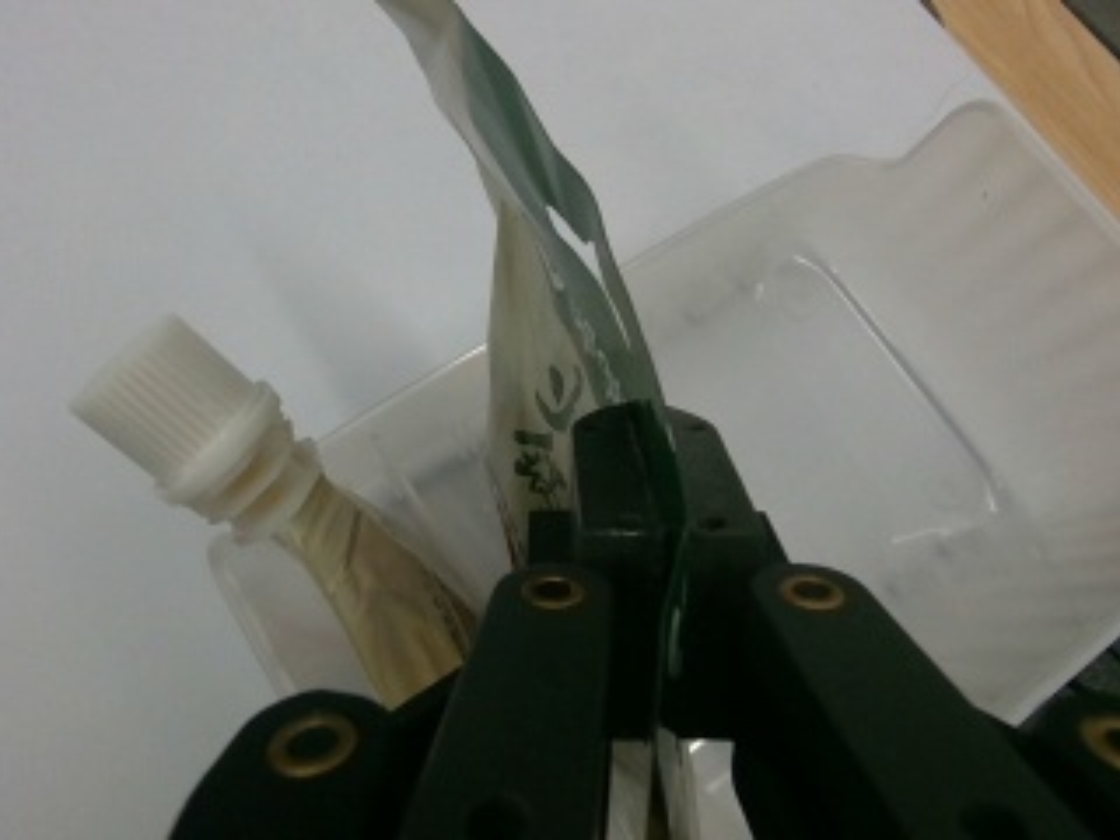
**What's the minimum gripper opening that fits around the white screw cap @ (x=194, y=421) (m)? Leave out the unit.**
0.015

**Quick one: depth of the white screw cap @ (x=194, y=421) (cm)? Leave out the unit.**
8.4

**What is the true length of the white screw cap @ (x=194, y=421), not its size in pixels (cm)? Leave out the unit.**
2.6

